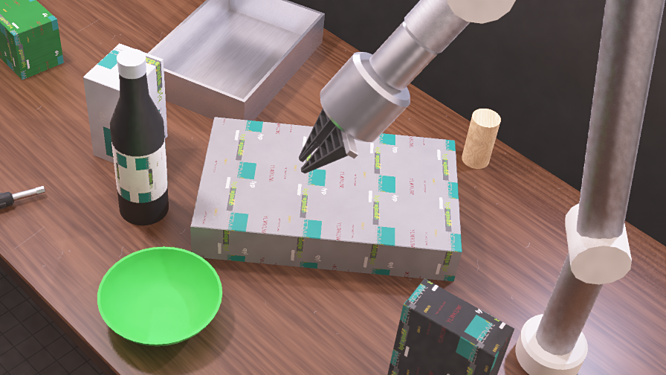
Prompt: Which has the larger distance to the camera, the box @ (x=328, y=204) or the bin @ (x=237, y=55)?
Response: bin

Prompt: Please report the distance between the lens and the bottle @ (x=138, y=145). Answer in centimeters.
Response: 103.0

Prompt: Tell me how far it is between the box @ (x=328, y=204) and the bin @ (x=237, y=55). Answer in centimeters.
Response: 37.2

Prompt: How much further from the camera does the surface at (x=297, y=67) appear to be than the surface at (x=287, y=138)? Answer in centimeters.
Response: 18.2

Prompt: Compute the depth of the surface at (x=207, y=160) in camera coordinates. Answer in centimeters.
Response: 113.4

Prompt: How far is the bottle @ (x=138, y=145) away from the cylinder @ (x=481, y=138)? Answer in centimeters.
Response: 44.6

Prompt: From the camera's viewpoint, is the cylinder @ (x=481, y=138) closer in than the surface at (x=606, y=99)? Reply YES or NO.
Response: NO.

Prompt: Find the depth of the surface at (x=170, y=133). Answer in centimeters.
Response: 124.2

